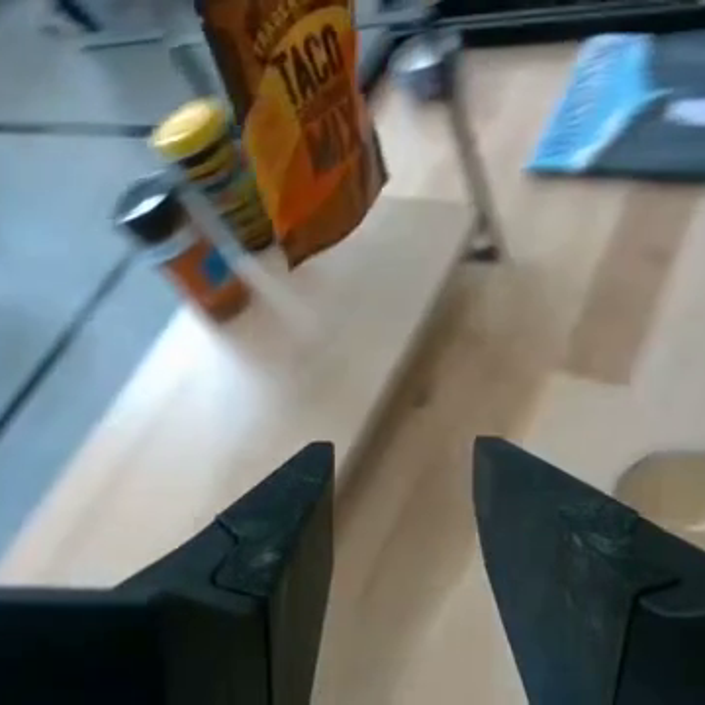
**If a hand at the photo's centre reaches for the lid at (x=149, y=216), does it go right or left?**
left

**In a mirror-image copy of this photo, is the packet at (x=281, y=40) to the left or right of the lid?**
left

